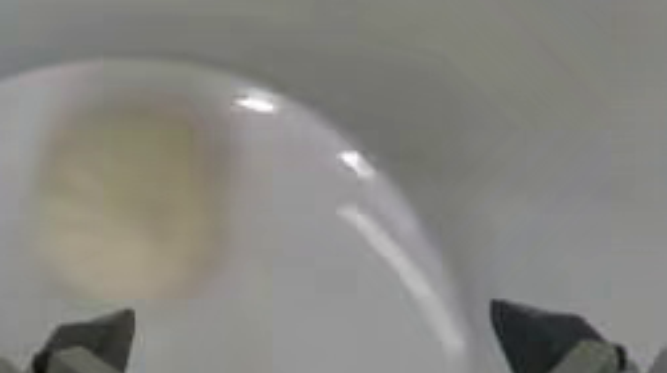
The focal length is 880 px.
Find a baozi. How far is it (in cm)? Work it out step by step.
Pixel: (128, 189)
Opposite edges: (34, 196), (224, 208)
Apparent size = sqrt((224 - 34)^2 + (208 - 196)^2) = 190 px
Actual size ≈ 8.3 cm
Distance = focal length * actual size / apparent size = 880 * 8.3 / 190 = 38.4 cm
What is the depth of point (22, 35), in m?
0.378
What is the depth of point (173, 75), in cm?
37.1
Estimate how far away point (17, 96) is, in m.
0.352
